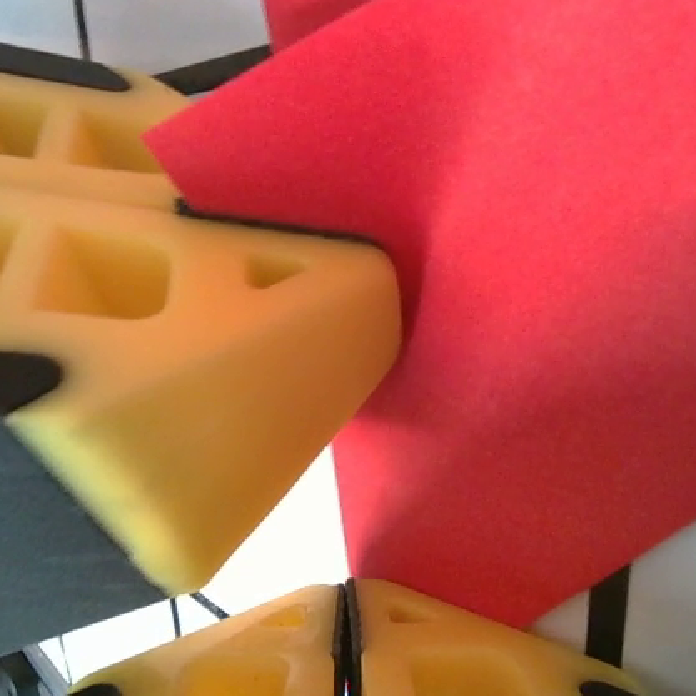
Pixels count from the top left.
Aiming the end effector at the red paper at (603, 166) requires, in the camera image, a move up.
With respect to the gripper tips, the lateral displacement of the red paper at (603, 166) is 0.020 m to the right.
